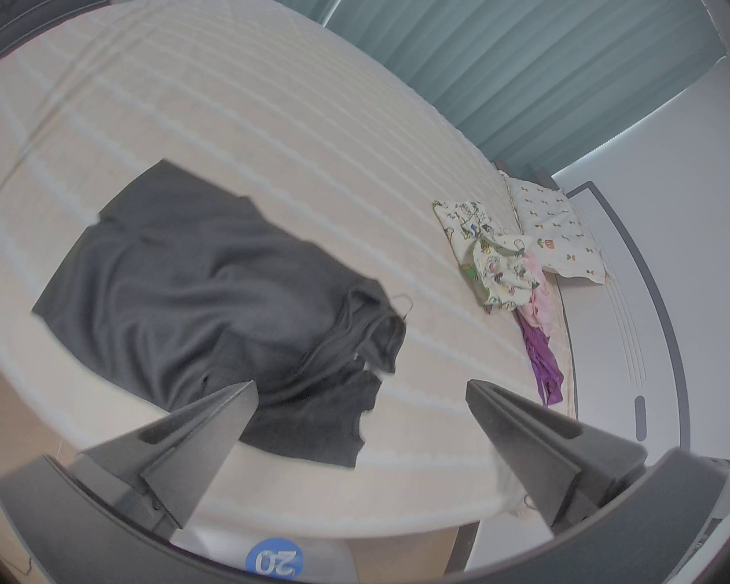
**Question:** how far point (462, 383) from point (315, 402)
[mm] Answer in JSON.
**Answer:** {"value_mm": 238}

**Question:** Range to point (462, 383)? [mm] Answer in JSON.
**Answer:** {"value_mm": 320}

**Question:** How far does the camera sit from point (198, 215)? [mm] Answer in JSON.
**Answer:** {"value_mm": 167}

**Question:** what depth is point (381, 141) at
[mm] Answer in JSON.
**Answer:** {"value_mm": 426}

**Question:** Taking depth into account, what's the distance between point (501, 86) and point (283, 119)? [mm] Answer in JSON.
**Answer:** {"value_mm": 1449}

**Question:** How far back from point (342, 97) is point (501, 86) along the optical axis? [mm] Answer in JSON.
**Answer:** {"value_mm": 478}

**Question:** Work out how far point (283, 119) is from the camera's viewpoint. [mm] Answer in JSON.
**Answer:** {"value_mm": 287}

